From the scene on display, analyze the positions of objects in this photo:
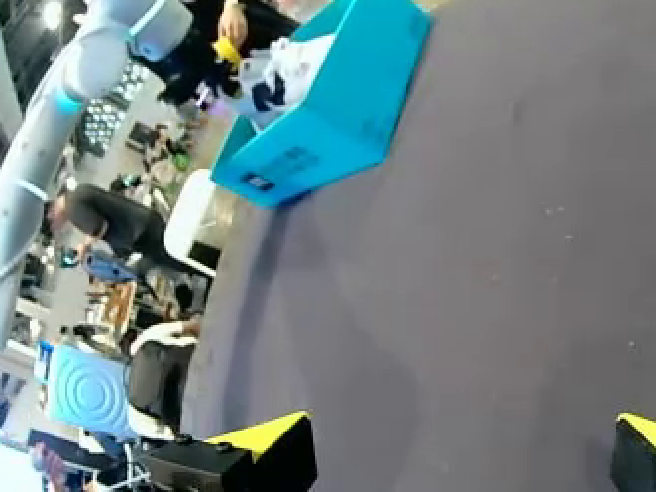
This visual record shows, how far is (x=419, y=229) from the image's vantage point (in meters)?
0.428

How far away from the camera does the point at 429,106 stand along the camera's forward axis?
50.7 centimetres

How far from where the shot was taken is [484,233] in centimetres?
35.1

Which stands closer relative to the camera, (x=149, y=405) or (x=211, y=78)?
(x=211, y=78)

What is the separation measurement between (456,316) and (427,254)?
0.080 m

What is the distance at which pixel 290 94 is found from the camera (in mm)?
635

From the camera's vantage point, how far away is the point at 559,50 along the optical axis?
0.358 meters

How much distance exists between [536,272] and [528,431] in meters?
0.124

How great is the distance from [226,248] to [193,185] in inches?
45.12

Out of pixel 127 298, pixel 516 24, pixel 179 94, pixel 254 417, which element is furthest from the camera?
pixel 127 298

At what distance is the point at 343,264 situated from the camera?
1.713 ft

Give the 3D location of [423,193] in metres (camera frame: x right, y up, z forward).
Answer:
(0.103, 0.058, 0.446)

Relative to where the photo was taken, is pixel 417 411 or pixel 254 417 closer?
pixel 417 411

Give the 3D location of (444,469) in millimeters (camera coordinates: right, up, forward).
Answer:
(84, -181, 293)

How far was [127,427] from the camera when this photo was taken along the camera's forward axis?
77.29 inches

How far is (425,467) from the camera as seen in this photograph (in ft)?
1.018

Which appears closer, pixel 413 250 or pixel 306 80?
pixel 413 250

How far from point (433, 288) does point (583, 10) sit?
14.04 inches

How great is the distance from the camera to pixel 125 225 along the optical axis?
2.796 metres

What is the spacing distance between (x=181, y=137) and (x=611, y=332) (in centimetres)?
735.6

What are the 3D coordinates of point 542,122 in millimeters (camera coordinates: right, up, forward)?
(194, 121, 342)

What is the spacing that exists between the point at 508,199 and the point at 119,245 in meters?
3.052

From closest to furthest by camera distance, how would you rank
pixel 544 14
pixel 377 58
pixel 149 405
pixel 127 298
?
pixel 544 14
pixel 377 58
pixel 149 405
pixel 127 298
